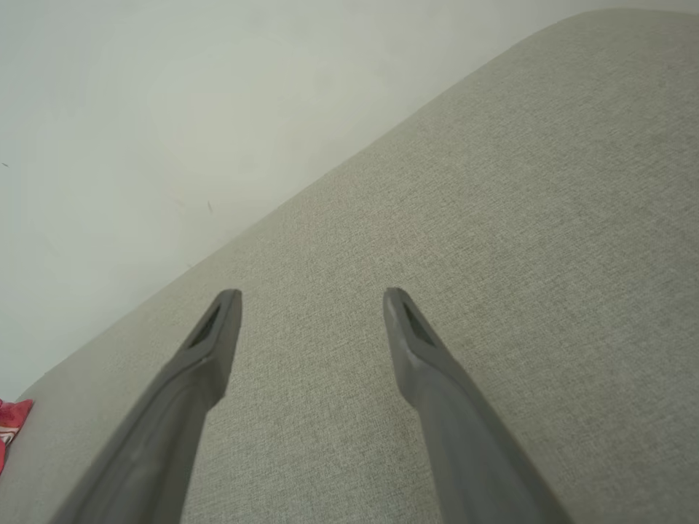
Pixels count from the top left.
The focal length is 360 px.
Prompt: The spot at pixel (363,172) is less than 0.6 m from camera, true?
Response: Yes

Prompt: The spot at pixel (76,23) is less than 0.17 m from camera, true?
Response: No

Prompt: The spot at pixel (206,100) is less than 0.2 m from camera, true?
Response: No

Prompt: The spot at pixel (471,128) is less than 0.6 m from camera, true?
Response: Yes

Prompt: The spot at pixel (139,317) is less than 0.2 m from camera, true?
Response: No

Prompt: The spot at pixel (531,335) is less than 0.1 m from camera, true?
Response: No

